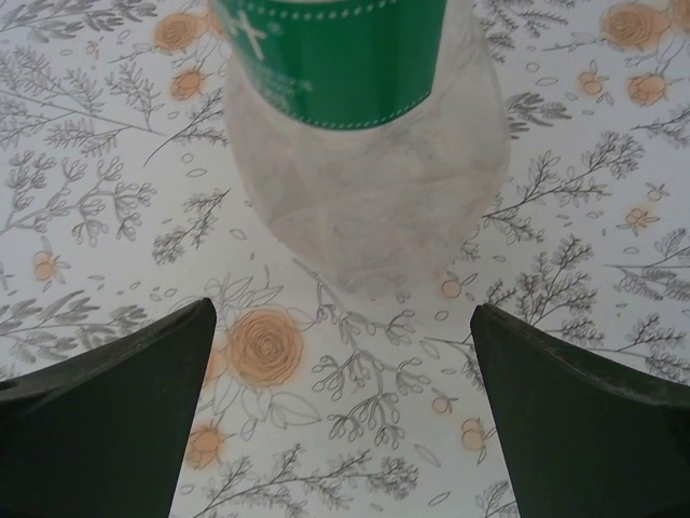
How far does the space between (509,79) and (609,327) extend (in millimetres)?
137

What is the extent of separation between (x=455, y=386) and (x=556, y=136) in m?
0.137

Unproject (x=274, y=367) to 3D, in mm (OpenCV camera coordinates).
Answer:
(-36, 55, 210)

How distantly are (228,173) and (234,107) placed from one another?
0.041 meters

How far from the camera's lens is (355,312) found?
0.692 ft

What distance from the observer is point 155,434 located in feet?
0.345

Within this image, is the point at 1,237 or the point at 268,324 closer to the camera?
the point at 268,324

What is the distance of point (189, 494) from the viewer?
0.202m

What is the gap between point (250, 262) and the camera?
22.3 cm

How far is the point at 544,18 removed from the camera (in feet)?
0.764

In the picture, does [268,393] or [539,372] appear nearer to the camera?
[539,372]

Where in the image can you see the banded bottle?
[367,183]

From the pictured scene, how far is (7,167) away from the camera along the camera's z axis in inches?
10.06

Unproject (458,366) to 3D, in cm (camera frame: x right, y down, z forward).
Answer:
(5.3, 5.1, 19.9)

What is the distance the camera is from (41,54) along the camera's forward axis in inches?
10.67

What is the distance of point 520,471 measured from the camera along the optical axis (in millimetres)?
109

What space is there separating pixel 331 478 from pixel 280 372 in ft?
0.177

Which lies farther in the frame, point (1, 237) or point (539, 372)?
point (1, 237)
